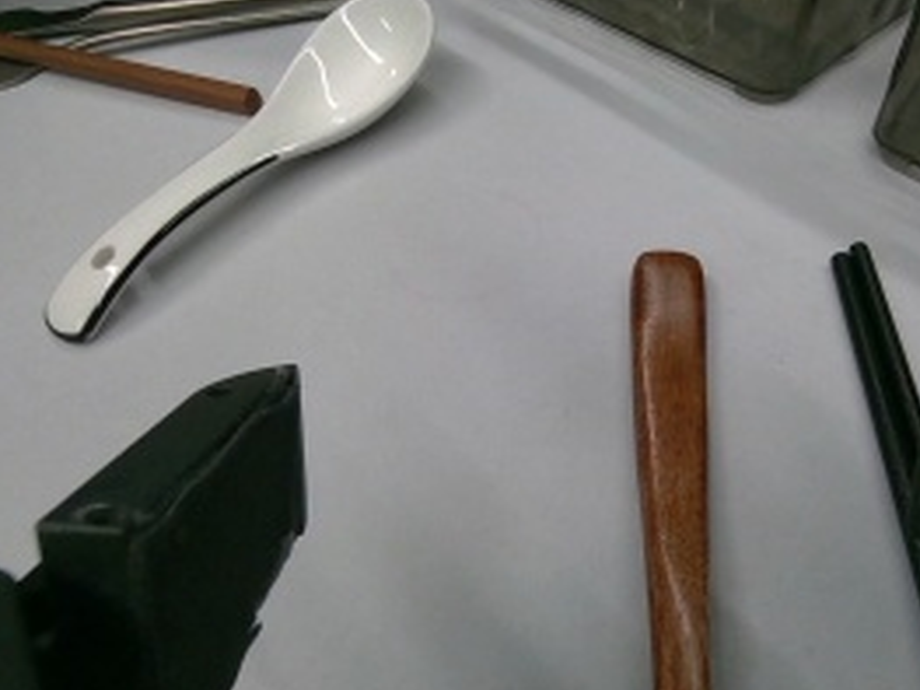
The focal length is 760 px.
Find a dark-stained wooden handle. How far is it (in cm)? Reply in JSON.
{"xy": [666, 453], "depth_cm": 14.0}
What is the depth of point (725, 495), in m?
0.141
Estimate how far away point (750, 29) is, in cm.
20.1
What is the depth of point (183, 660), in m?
0.064
